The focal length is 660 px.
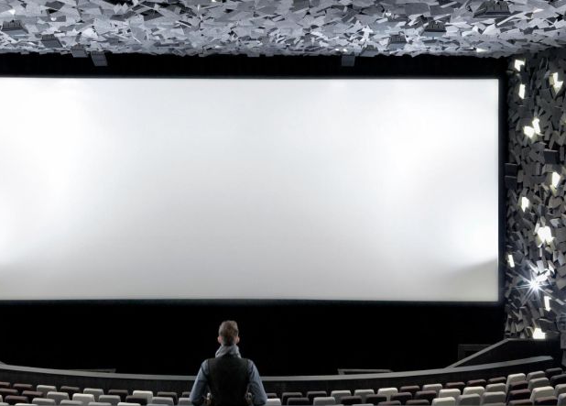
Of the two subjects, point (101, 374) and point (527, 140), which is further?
point (527, 140)

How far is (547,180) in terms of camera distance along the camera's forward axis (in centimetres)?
1223

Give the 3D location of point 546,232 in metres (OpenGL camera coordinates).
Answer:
(4.67, -0.53, -12.19)

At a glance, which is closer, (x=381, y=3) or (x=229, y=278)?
(x=381, y=3)

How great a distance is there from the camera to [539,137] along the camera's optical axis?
12.4 metres

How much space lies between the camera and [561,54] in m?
11.6

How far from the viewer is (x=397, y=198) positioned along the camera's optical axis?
43.4 ft

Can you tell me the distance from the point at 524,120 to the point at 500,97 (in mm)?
734

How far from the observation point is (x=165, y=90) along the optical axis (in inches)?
503

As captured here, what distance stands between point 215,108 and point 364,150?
9.93ft

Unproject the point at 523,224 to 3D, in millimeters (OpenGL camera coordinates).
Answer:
(4531, -424, -12907)

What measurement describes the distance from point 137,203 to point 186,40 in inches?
139

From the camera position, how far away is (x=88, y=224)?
41.8 ft

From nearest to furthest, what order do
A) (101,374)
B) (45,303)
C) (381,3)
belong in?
(381,3), (101,374), (45,303)

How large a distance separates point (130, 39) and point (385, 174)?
18.2ft

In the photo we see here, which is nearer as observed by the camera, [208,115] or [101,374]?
[101,374]

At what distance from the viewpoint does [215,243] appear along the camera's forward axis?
513 inches

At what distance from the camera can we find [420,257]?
1332cm

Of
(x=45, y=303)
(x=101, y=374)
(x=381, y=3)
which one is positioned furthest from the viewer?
(x=45, y=303)

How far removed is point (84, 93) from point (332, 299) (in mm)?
6353

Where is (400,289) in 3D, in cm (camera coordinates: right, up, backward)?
(233, -172, -1332)

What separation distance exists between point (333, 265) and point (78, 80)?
245 inches

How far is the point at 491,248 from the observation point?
13.4m
